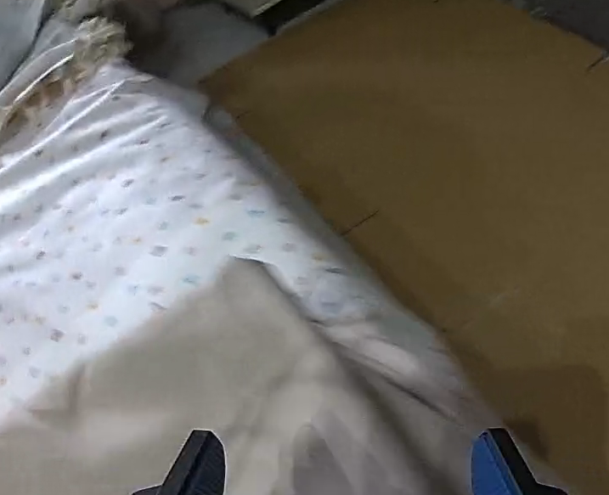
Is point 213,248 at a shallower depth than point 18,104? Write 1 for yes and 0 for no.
1
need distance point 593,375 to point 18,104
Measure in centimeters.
73.3
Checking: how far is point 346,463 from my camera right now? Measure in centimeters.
15.9
